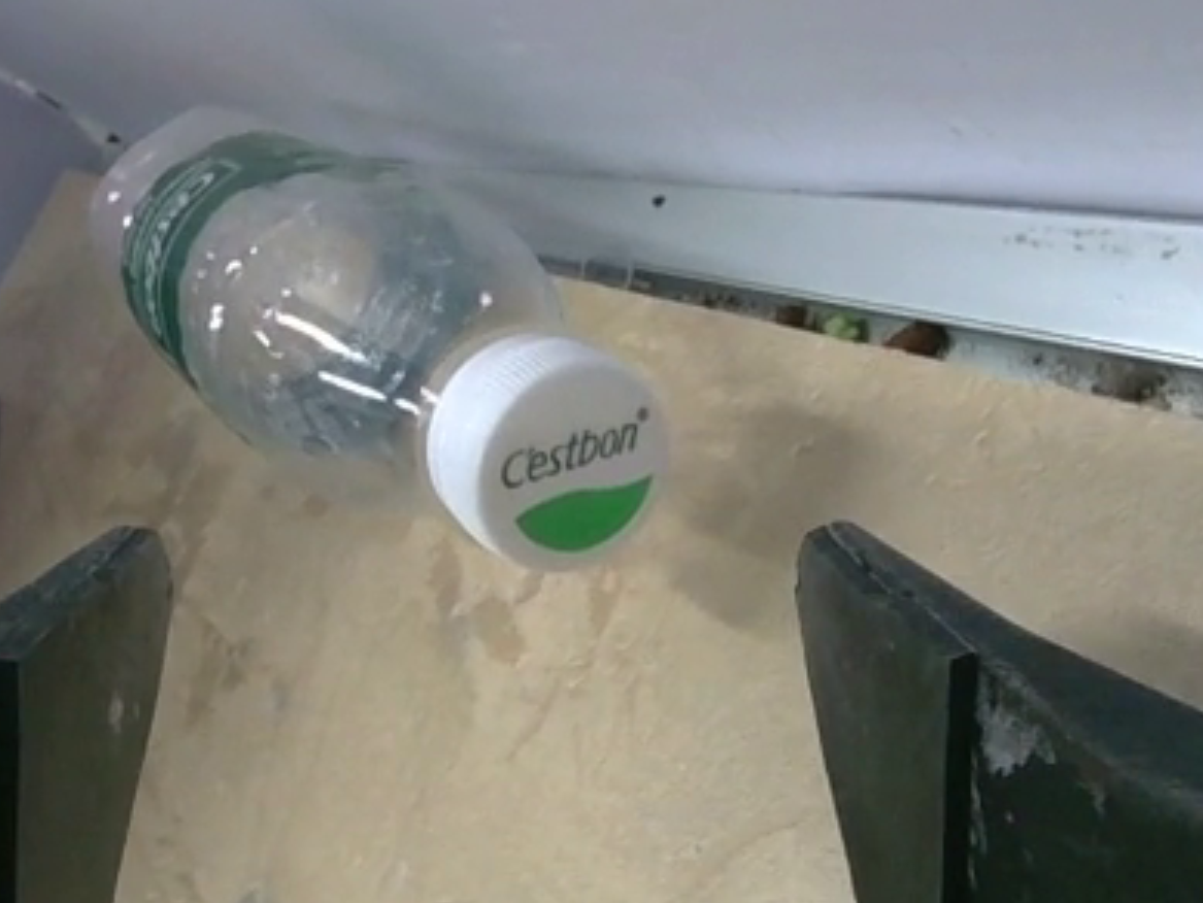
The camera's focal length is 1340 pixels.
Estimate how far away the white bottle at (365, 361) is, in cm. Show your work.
Physical size ~ 5.2 cm
Edge pixels: (305, 467), (459, 198)
Size in the image = sqrt((459 - 305)**2 + (467 - 198)**2) = 310 px
Distance from the camera = focal length * physical size / size in the image = 1340 * 5.2 / 310 = 22.5 cm
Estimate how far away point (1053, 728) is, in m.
0.087
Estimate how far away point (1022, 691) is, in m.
0.094
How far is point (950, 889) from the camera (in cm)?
10.1
